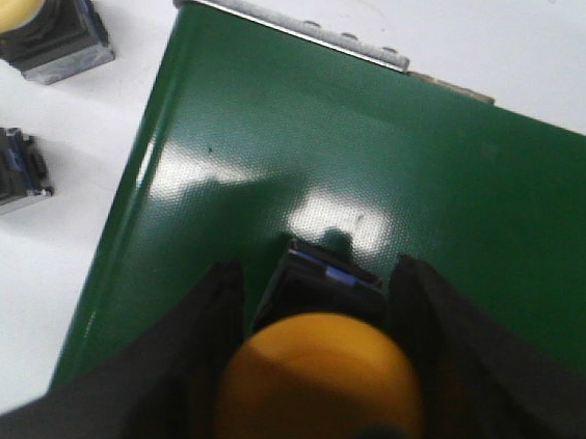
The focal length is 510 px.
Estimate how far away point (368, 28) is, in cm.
24.4
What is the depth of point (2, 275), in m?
0.22
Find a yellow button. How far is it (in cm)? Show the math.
Location: (319, 378)
Edges: (220, 382), (418, 382)
Size in the image = 418 - 220 = 198 px
Physical size ≈ 3.9 cm
Depth = focal length × physical size / size in the image = 510 × 3.9 / 198 = 10.0 cm
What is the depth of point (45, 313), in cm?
22.2
